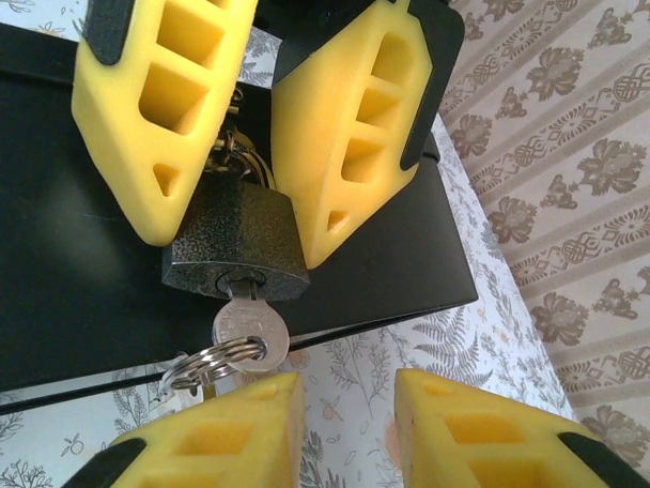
**lateral/vertical alignment correction for the silver key near (246, 317)**
Left: 2.1 centimetres and up: 1.9 centimetres

**Camera-to-silver key near (246, 317) range?**
8.6 centimetres

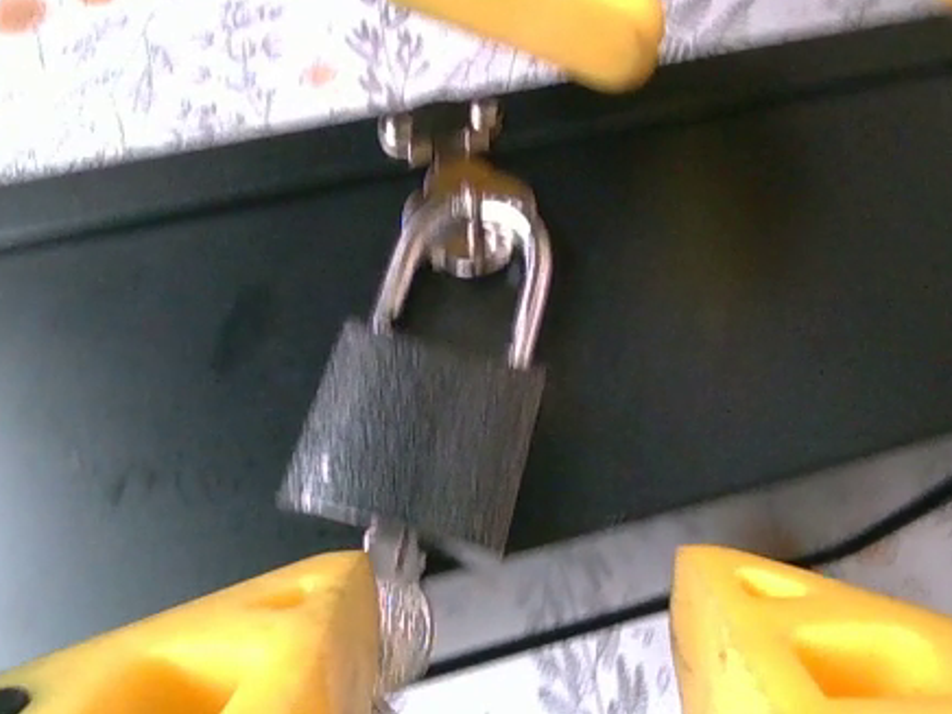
**lateral/vertical alignment correction for the padlock**
Left: 1.4 centimetres and up: 0.1 centimetres

**Camera-to-padlock range?**
11.8 centimetres

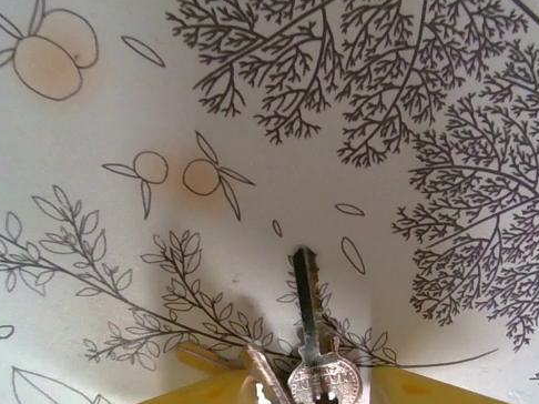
**lateral/vertical alignment correction for the key near (322, 372)**
Right: 0.2 centimetres and up: 0.4 centimetres

**Camera-to-key near (322, 372) range?**
9.2 centimetres

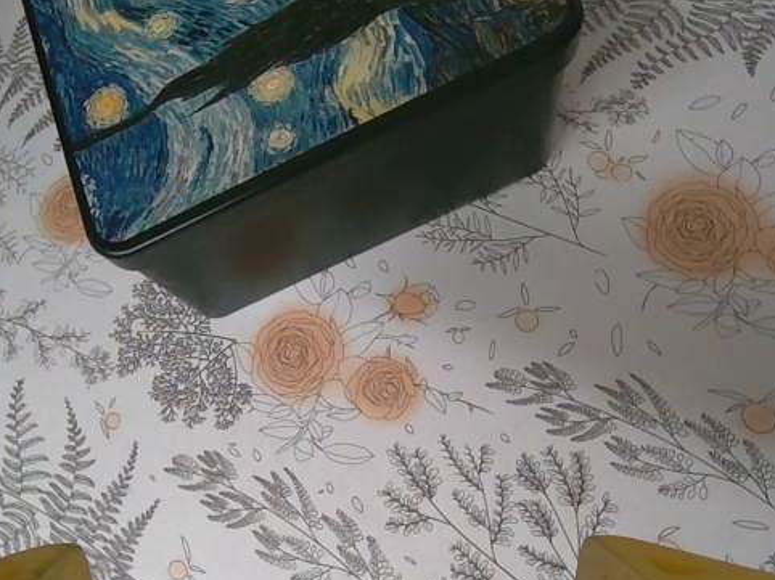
**lateral/vertical alignment correction for the black box near (274, 106)**
Left: 1.7 centimetres and up: 5.1 centimetres

**Camera-to-black box near (274, 106) range?**
20.9 centimetres

